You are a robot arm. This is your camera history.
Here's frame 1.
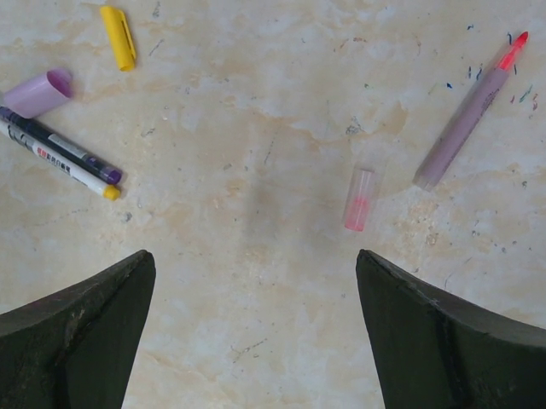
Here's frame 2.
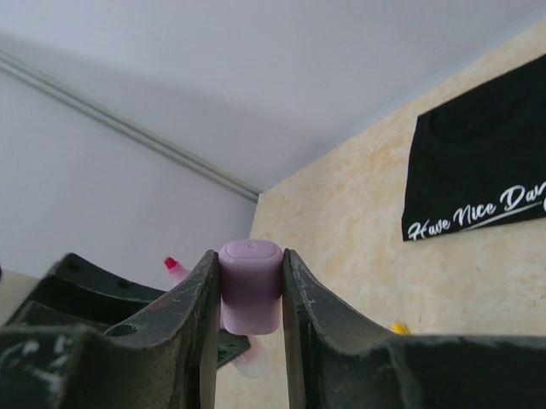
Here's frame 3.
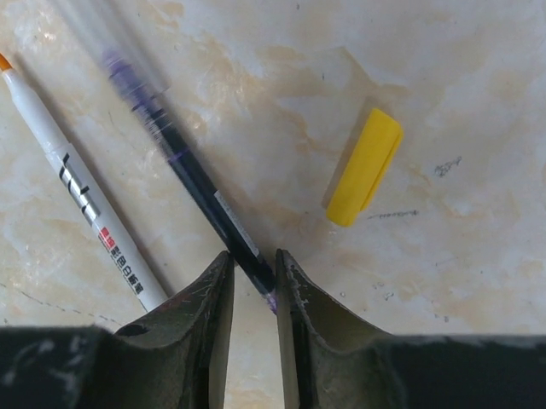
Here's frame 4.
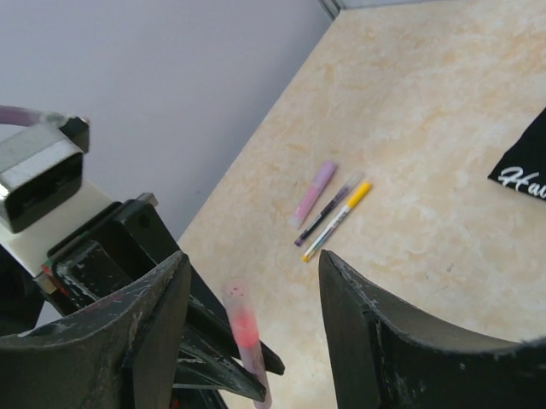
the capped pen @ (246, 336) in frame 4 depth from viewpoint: 6.8 inches
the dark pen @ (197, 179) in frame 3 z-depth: 5.3 inches
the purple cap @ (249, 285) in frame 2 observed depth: 5.2 inches
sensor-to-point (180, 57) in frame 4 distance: 27.9 inches
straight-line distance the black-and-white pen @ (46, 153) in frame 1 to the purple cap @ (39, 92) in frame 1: 1.7 inches
